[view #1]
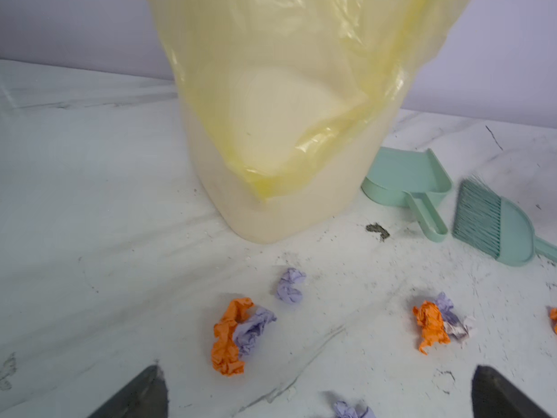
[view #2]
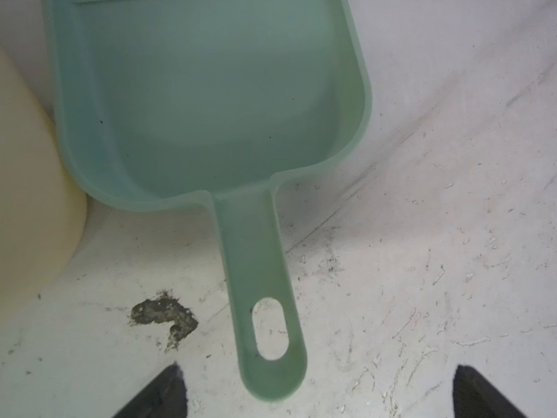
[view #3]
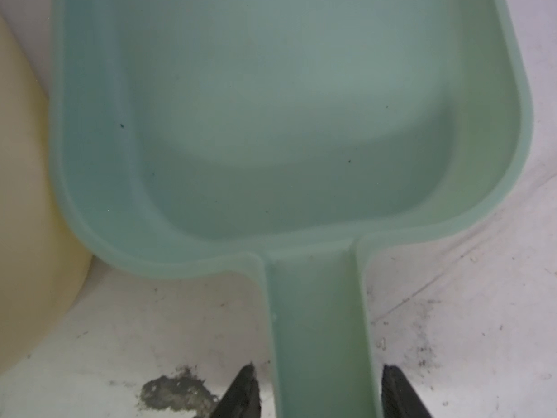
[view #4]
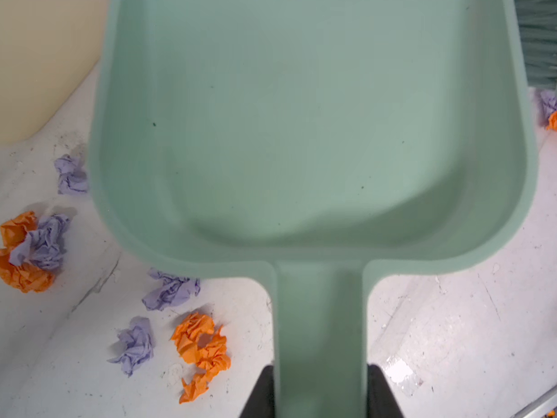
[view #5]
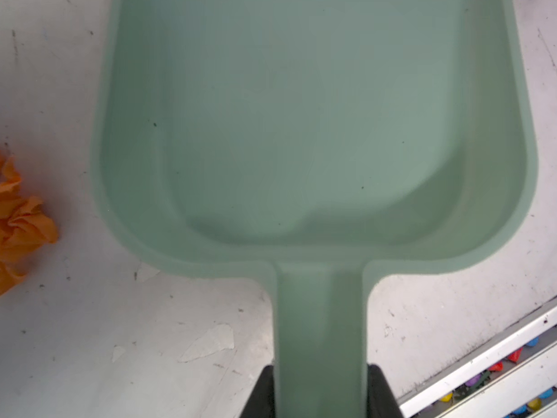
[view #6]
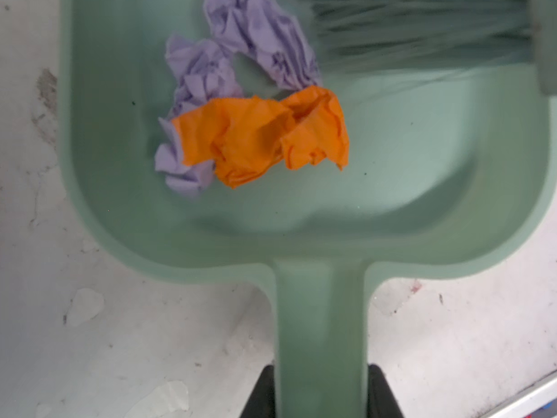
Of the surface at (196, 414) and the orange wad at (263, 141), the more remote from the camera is the surface at (196, 414).
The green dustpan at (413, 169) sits 11 cm from the camera.
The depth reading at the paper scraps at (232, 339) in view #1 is 26 cm.
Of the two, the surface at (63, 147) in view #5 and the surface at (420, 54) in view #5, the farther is the surface at (63, 147) in view #5.
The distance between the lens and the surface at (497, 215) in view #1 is 42 cm.
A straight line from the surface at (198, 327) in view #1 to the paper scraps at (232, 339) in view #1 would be 5 cm long.
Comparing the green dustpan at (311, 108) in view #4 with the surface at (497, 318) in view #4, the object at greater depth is the surface at (497, 318) in view #4.
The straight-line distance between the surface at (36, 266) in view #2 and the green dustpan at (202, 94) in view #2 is 10 cm.
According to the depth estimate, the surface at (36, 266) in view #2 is 15 cm from the camera.
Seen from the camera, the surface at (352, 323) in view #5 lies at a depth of 8 cm.
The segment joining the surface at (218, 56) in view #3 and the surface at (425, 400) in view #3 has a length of 14 cm.
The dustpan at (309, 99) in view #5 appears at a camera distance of 13 cm.
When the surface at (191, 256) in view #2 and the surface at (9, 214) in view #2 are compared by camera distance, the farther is the surface at (191, 256) in view #2.
